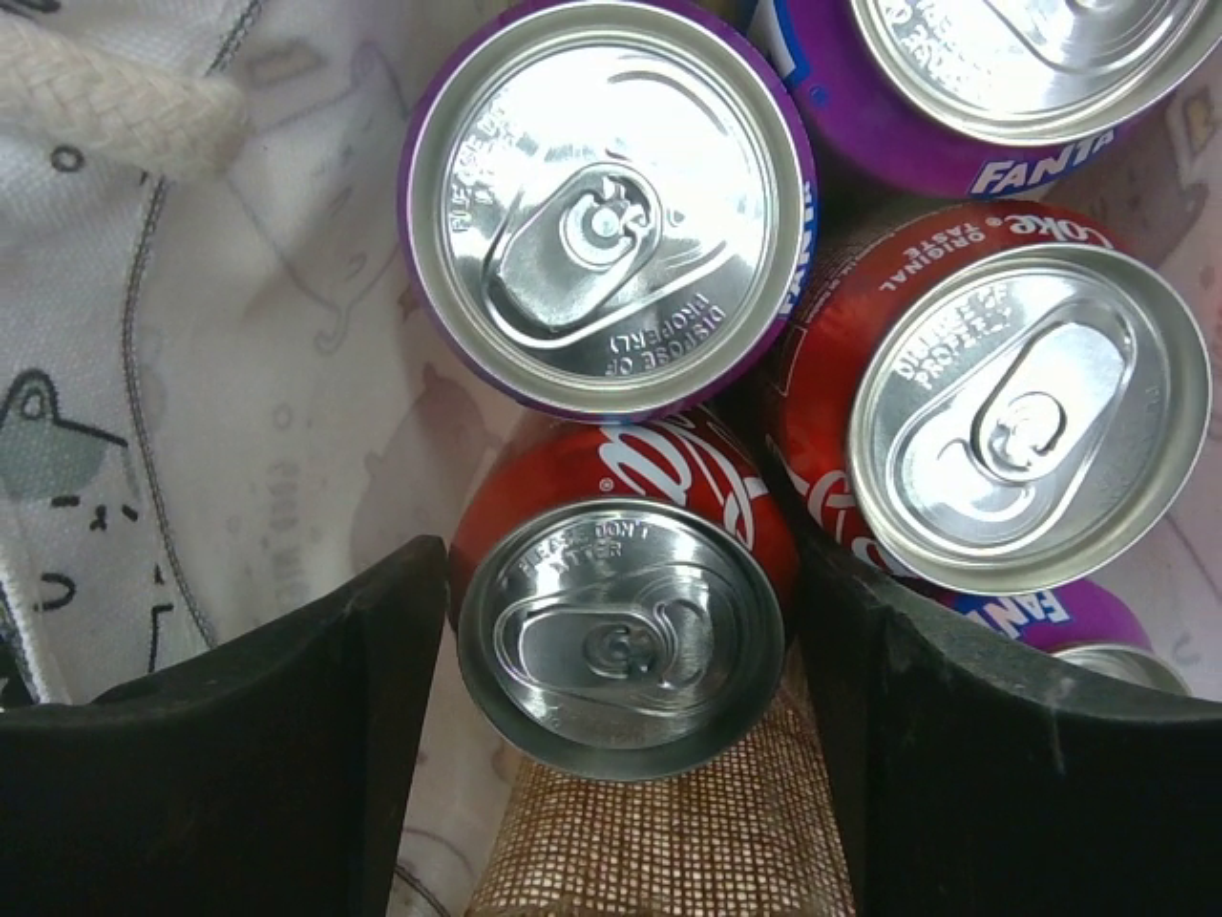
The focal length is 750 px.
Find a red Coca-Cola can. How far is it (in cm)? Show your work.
Location: (625, 554)
Endpoints: (454, 601), (793, 589)
Apparent size = sqrt((793 - 454)^2 + (601 - 589)^2) = 339 px
True size ≈ 5.8 cm
Depth = focal length * true size / apparent size = 750 * 5.8 / 339 = 12.8 cm
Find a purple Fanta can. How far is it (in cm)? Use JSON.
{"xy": [944, 96], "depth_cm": 9.8}
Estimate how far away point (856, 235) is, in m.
0.12
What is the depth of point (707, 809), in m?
0.16
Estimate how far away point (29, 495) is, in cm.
9.0
